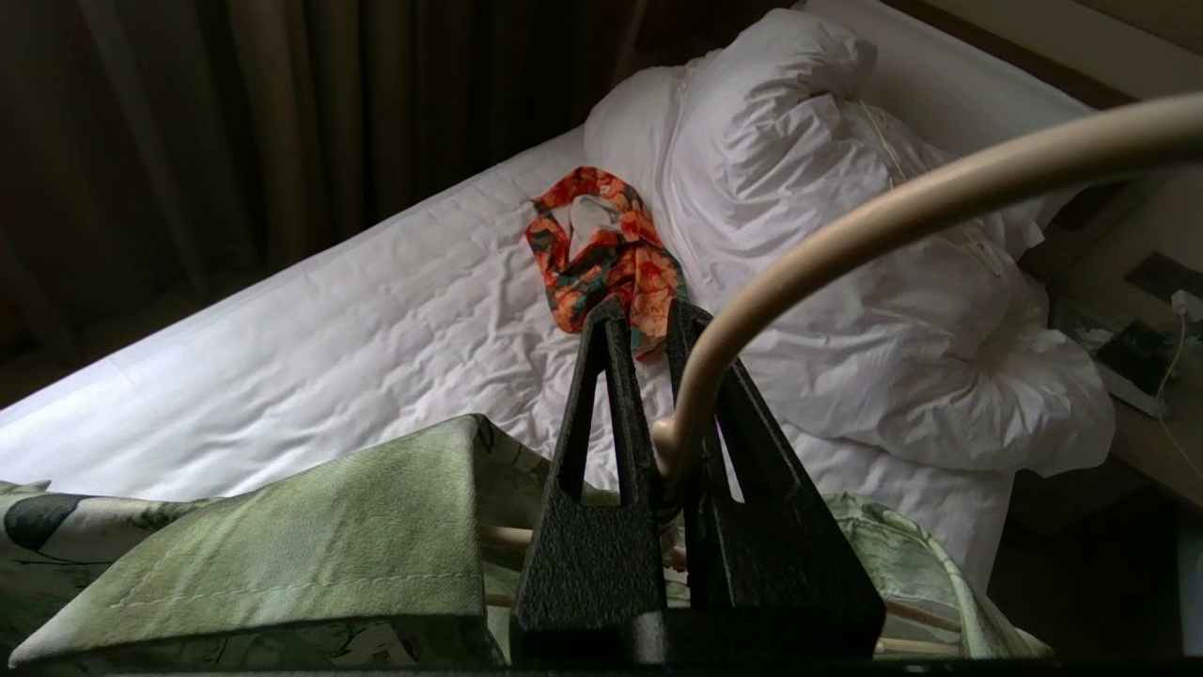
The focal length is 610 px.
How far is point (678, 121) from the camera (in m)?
1.184
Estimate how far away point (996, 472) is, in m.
1.053
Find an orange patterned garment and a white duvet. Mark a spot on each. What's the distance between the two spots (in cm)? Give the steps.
Orange patterned garment: at (624, 266), depth ≈ 103.0 cm
White duvet: at (913, 365), depth ≈ 94.3 cm
Gap across the image ≈ 47.7 cm
Depth gap = 103.0 - 94.3 = 8.7 cm
Straight-line distance = sqrt(gap across the image^2 + depth gap^2) = sqrt(47.7^2 + 8.7^2) = 48.5 cm
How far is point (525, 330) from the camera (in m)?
1.030
